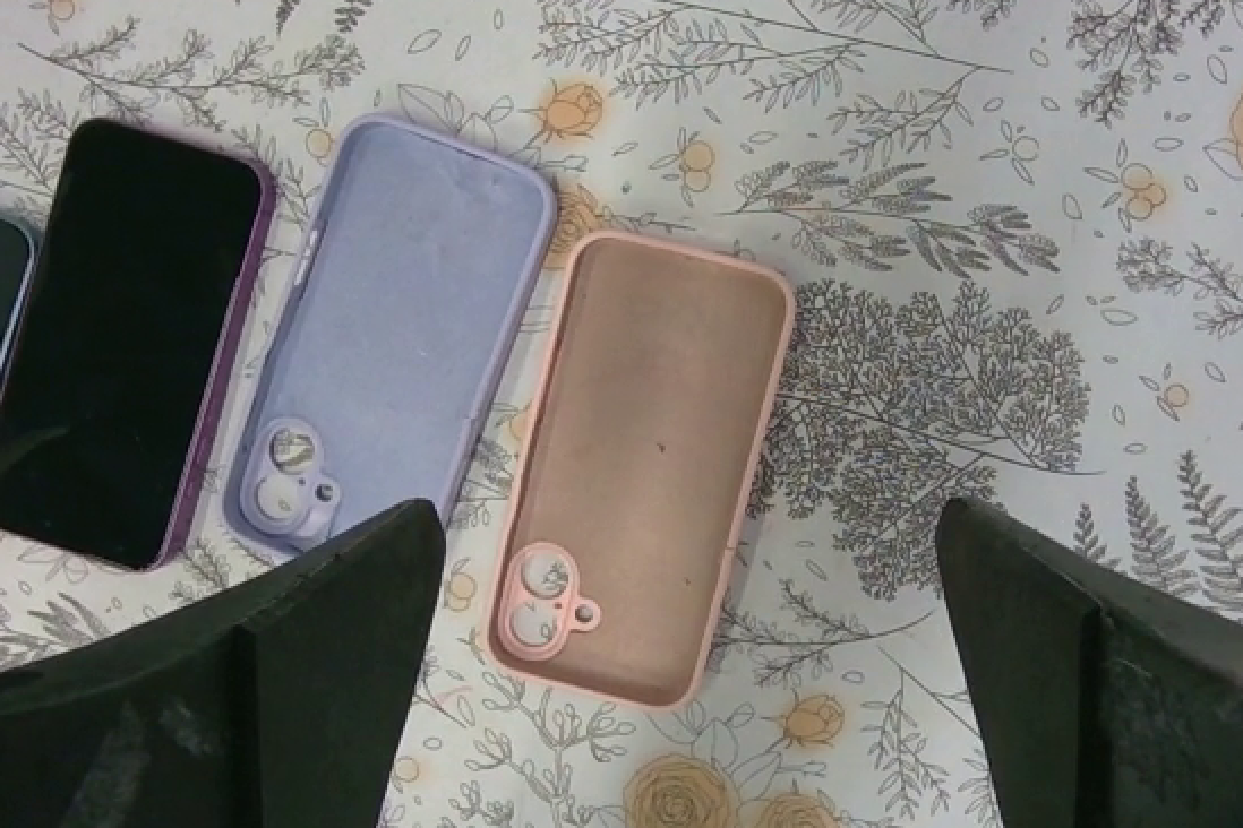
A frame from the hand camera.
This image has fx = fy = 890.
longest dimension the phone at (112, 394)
145 millimeters

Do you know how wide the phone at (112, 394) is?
73 millimeters

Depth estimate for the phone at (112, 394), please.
300 millimeters

